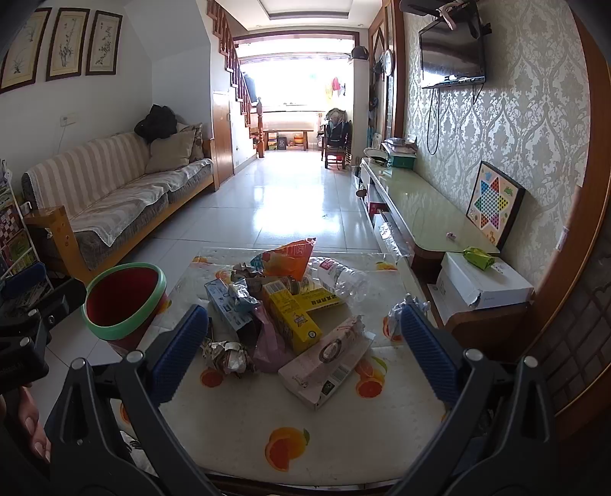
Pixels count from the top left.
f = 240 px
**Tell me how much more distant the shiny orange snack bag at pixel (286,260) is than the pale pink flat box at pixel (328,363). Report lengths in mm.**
That's about 128 millimetres.

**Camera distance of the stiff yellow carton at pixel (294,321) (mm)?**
Around 343 millimetres.

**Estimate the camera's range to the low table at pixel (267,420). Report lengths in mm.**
The low table at pixel (267,420) sits about 251 millimetres away.

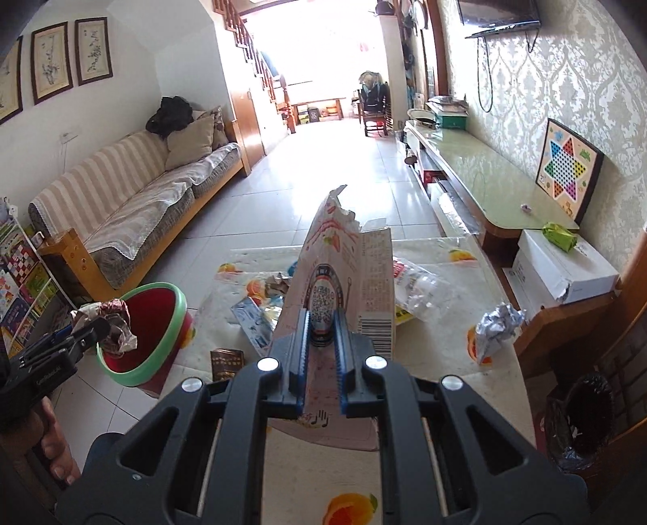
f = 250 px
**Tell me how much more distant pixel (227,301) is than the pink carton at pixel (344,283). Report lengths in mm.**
That's about 291 millimetres.

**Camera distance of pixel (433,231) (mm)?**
Around 1220 millimetres.

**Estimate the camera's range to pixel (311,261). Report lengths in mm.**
Pixel (311,261) sits about 136 millimetres away.

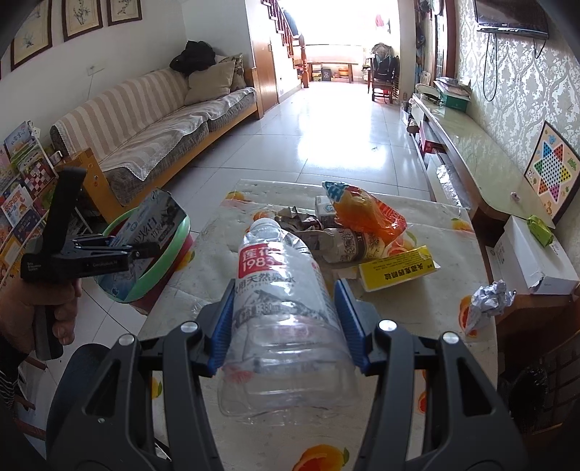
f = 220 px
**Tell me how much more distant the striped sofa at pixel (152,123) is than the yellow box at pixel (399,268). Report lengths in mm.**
That's about 1198 millimetres.

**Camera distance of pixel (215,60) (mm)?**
Around 1678 millimetres.

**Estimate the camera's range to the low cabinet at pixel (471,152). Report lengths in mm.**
The low cabinet at pixel (471,152) sits about 653 millimetres away.

